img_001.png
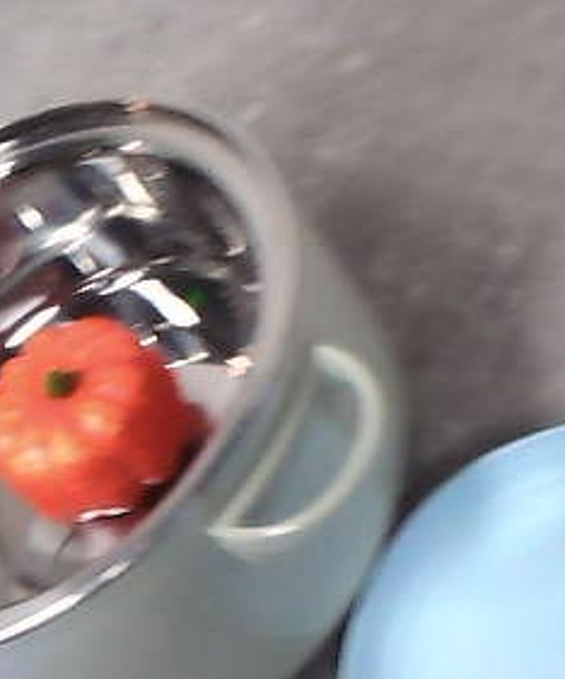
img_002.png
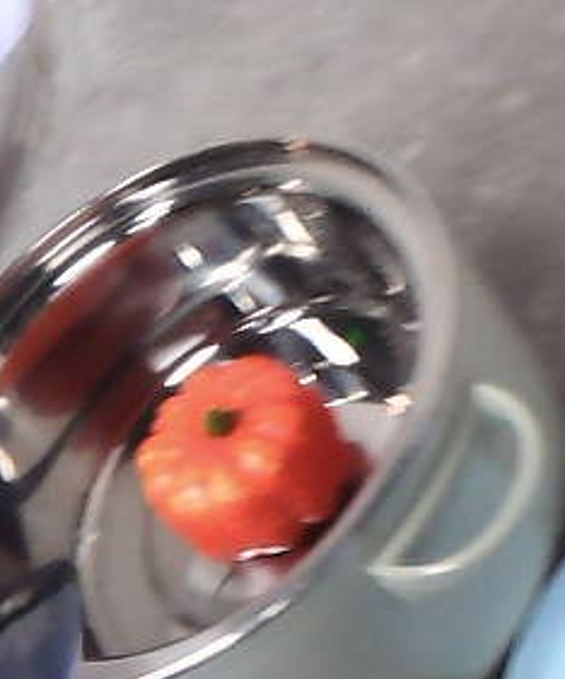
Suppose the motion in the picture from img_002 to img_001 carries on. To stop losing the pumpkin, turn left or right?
left

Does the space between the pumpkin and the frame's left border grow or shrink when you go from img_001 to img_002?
grow

